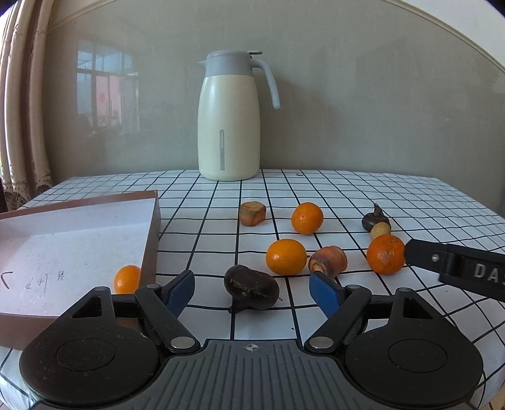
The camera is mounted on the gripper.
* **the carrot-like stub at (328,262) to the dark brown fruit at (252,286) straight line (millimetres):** 72
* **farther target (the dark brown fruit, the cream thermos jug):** cream thermos jug
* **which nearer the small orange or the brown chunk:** small orange
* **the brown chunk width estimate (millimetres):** 34
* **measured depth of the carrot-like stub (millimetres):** 188
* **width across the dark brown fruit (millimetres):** 37
